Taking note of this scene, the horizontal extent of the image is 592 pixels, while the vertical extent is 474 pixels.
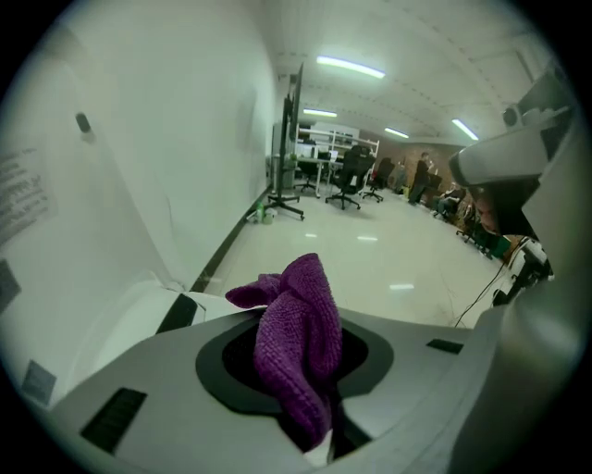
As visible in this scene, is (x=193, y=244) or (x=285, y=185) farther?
(x=285, y=185)

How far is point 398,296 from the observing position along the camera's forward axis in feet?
2.92

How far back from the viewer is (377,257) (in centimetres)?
129.8

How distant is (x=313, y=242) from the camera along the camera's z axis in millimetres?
1431

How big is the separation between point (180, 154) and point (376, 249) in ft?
5.81

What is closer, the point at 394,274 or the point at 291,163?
the point at 394,274

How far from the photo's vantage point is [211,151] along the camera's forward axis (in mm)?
715

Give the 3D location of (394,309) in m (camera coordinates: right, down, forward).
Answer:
(0.695, 0.524, 0.794)

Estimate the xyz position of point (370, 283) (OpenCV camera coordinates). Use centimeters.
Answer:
(59.4, 38.6, 100.1)

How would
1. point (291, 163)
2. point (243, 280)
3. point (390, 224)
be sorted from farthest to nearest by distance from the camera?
1. point (390, 224)
2. point (291, 163)
3. point (243, 280)

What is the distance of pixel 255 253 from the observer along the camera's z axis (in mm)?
1189

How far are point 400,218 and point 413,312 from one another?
2337 millimetres

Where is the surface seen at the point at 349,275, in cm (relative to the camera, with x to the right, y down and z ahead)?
(43.4, 32.6, 106.9)

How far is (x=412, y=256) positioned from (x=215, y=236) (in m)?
2.00

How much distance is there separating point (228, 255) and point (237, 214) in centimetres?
44.4

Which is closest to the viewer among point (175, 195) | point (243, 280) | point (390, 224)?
point (175, 195)

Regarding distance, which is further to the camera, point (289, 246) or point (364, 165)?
point (364, 165)

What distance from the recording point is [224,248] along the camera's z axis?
3.649 ft

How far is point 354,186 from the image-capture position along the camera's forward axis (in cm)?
219.8

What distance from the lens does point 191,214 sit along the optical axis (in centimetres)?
62.6

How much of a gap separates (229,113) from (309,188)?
2924 millimetres

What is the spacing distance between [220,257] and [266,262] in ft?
1.24

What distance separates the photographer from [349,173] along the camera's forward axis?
204.8cm
